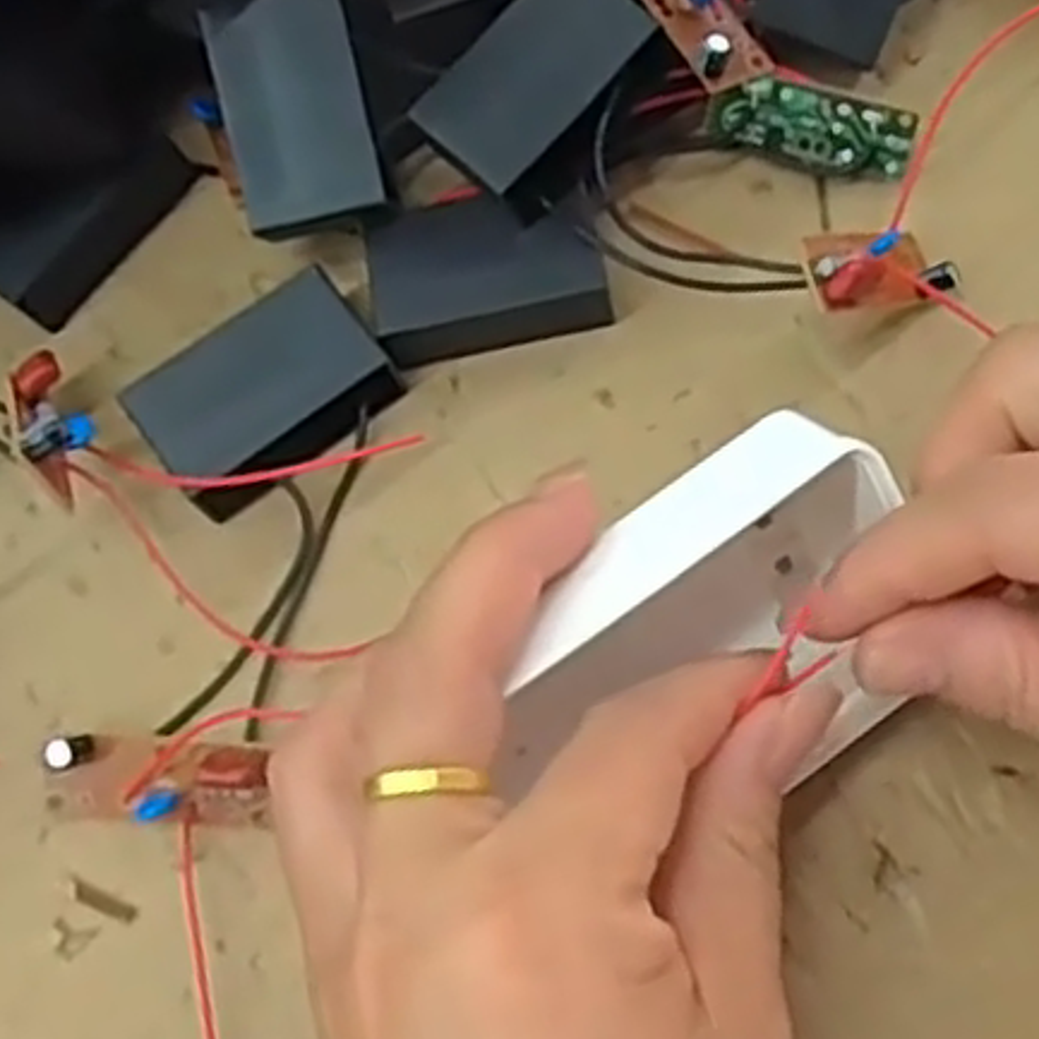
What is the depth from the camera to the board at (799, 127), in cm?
30.8
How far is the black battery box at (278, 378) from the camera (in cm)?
29.2
